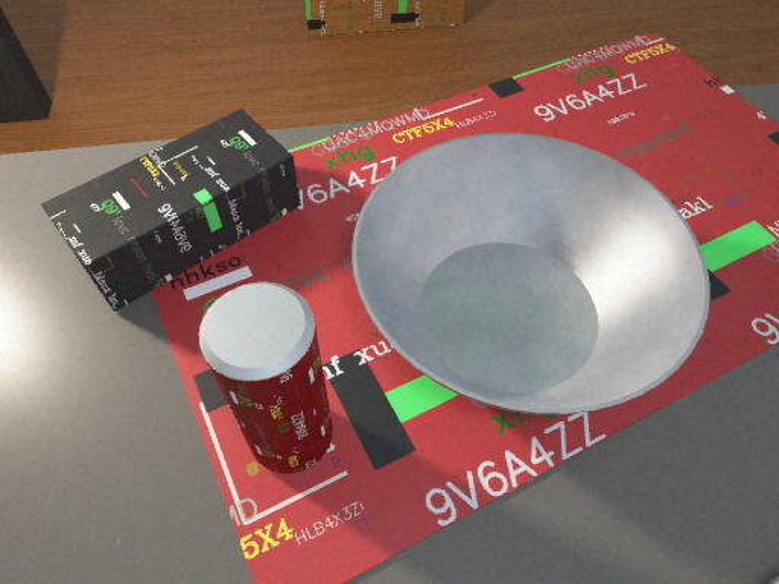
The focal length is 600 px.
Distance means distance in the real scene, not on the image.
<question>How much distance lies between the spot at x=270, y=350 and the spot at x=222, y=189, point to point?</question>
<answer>20.4 cm</answer>
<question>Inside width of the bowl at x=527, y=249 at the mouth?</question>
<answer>21.6 cm</answer>
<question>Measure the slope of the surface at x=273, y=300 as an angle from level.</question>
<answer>0 degrees</answer>
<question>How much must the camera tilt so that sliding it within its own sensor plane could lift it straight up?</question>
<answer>55 degrees</answer>
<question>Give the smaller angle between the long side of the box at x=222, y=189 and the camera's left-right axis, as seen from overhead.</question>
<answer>40 degrees</answer>
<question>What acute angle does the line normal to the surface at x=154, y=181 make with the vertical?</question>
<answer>0 degrees</answer>
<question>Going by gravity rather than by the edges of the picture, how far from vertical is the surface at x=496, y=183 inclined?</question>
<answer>32 degrees</answer>
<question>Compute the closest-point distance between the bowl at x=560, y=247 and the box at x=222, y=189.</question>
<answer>8.2 cm</answer>
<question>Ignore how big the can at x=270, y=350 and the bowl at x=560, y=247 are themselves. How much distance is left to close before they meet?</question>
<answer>3.9 cm</answer>
